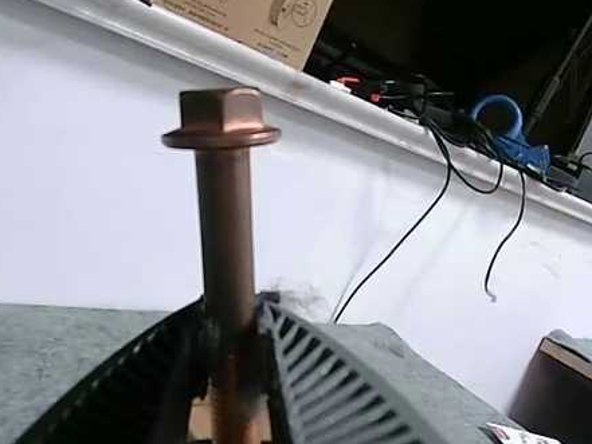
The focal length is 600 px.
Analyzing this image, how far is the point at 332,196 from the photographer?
68.2 cm

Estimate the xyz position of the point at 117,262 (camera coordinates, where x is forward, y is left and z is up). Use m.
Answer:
(0.533, 0.160, -0.036)

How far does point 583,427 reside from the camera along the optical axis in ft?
3.889

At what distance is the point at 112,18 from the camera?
421 millimetres

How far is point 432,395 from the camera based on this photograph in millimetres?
654

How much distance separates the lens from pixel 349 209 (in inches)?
27.86

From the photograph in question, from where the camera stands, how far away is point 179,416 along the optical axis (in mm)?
101

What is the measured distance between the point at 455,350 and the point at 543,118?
41.7cm

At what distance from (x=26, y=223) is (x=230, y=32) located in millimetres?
234

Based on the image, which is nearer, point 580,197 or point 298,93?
point 298,93

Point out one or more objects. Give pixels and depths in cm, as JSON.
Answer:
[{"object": "copper bolt", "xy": [224, 246], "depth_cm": 12.1}]

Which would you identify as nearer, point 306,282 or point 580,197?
point 306,282

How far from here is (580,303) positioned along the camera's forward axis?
120.2 centimetres

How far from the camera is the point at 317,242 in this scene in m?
0.696

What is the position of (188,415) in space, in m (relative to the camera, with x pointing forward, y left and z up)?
(0.106, 0.019, -0.035)

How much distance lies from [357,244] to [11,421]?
18.77 inches

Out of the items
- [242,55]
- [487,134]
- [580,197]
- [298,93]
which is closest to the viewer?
[242,55]
